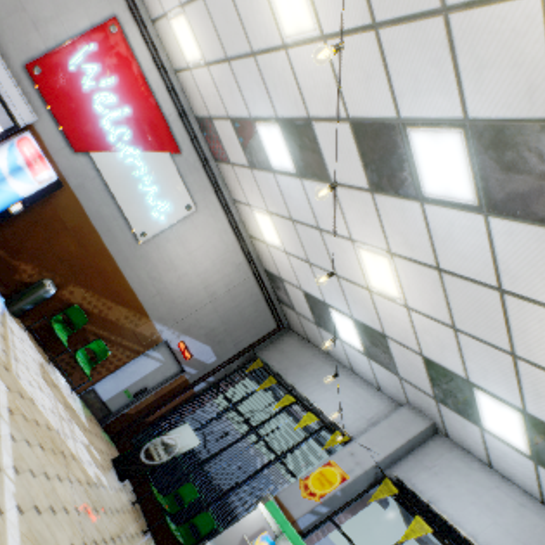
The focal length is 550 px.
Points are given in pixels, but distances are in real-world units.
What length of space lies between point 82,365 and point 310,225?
5.41 m

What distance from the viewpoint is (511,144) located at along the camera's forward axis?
4870 mm

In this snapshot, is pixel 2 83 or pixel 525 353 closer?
pixel 525 353

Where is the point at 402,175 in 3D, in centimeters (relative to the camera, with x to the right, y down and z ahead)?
(137, -99, 636)

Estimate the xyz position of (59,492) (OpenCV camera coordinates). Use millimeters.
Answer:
(-2406, 2486, 5771)

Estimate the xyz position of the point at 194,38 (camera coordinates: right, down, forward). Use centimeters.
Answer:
(-127, -359, 925)

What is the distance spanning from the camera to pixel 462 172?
552 cm

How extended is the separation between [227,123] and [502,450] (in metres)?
6.74

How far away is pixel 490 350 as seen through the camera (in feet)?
21.7

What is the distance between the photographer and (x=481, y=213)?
5581mm

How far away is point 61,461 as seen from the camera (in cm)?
671

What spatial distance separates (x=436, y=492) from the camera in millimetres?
8135

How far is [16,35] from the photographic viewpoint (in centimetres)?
957

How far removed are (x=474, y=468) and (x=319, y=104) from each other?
18.5ft

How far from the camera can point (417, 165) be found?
238 inches

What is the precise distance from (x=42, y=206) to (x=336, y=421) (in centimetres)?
681

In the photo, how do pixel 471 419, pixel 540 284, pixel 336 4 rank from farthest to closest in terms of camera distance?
pixel 471 419 > pixel 336 4 > pixel 540 284

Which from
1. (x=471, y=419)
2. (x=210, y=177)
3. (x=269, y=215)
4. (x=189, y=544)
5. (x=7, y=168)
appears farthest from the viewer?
(x=210, y=177)

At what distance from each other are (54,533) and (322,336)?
300 inches

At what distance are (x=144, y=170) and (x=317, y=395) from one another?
18.4 ft

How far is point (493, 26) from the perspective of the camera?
4476 mm

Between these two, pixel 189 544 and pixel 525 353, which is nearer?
pixel 525 353
